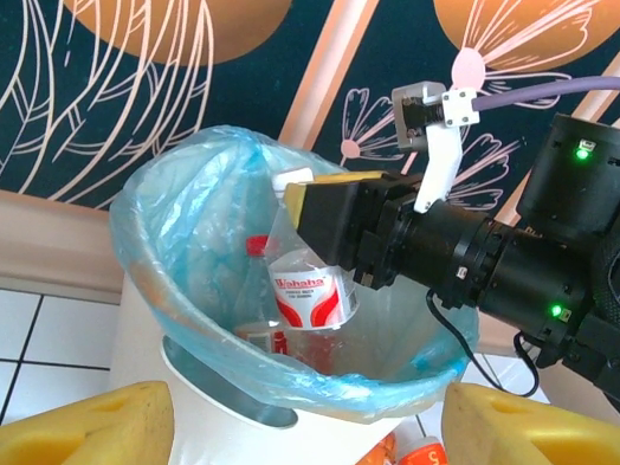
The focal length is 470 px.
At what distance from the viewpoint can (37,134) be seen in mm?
485

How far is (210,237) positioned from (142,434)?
363 mm

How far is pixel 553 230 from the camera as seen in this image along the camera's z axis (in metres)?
0.252

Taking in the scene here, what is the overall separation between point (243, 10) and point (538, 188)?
1.093 ft

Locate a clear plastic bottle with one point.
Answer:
[309,285]

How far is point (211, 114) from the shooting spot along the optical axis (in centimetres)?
51.0

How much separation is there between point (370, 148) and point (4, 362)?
47.2 centimetres

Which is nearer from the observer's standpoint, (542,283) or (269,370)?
(269,370)

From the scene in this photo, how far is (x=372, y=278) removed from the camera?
29.3cm

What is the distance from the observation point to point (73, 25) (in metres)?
0.431

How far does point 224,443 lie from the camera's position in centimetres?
28.2

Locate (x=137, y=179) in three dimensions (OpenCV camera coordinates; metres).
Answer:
(-0.112, -0.035, 0.302)

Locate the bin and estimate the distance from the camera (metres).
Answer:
(220, 457), 0.293 metres

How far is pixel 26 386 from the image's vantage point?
0.469 m

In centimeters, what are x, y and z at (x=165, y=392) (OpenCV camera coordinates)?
(-2.8, 3.1, 8.9)

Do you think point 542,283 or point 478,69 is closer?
point 542,283

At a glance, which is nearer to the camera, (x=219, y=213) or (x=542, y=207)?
(x=542, y=207)

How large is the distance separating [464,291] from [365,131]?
0.319m

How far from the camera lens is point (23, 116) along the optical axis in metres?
0.471
